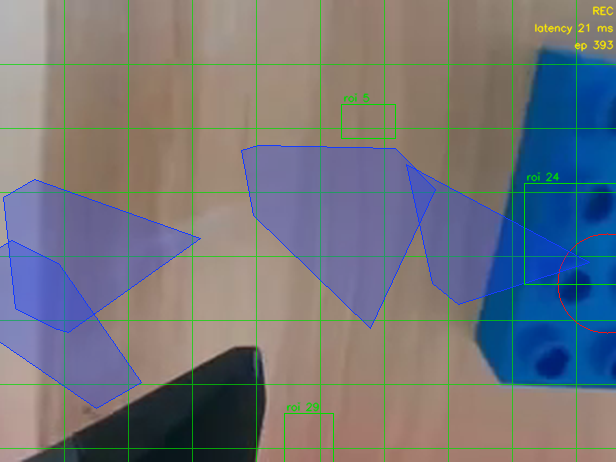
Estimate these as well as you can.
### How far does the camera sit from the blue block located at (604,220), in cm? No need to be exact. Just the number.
12

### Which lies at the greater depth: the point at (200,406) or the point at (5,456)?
point at (5,456)

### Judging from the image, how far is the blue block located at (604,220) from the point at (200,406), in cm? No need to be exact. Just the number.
8

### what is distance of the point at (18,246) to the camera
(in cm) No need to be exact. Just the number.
14

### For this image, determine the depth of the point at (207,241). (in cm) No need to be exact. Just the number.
14

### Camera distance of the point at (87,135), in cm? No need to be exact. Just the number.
13

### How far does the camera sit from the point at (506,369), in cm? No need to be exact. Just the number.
13

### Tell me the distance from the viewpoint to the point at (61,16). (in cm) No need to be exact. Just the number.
13

